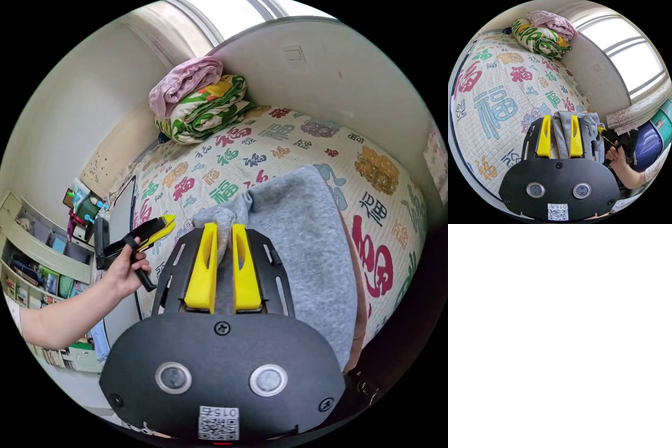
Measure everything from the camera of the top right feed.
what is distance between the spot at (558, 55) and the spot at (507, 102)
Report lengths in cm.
98.0

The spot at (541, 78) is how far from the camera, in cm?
37.5

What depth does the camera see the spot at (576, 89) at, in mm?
796

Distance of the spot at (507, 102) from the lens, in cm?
20.5

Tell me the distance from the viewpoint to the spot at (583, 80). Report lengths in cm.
91.1

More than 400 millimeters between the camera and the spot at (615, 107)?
yes

